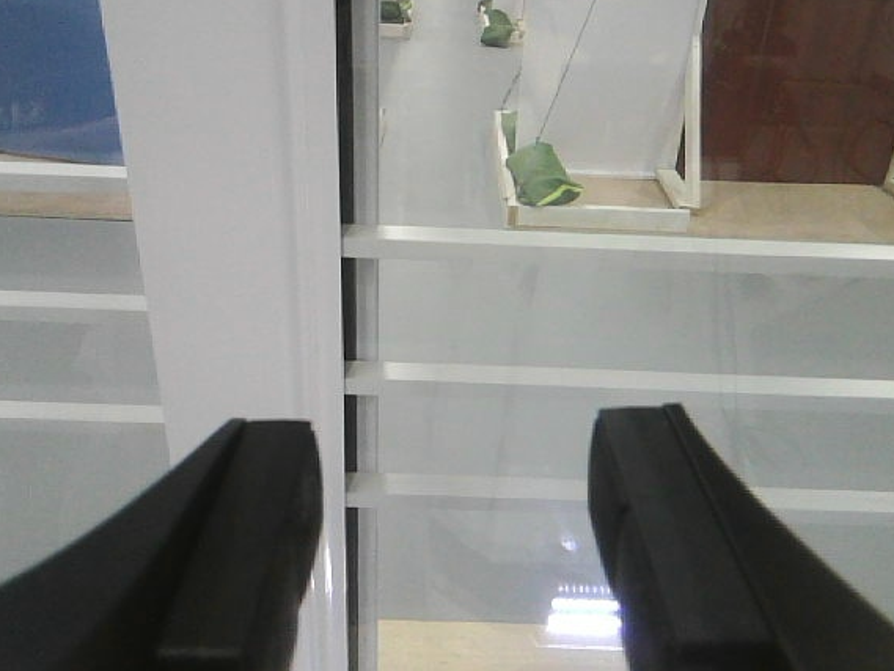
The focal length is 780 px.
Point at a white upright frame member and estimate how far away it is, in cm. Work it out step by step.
Position in the image: (223, 173)
Opposite edges: (146, 299), (339, 293)
Size in pixels = √((339 - 146)² + (299 - 293)²) = 193 px
Real size ≈ 7.9 cm
Distance from the camera = focal length × real size / size in pixels = 780 × 7.9 / 193 = 31.9 cm
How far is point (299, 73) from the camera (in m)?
0.28
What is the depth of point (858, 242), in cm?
34.1
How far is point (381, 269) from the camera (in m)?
0.32
